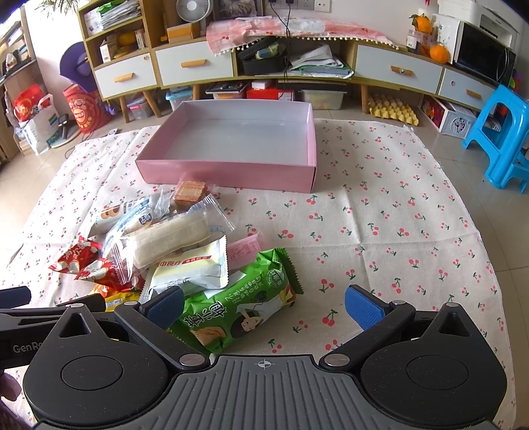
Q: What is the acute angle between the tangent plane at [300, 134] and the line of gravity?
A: roughly 89 degrees
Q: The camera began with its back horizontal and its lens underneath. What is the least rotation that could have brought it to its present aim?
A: roughly 40 degrees
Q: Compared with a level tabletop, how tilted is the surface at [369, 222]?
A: roughly 0 degrees
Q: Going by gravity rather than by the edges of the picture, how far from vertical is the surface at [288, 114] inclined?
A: roughly 9 degrees
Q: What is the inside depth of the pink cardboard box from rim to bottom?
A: roughly 4cm
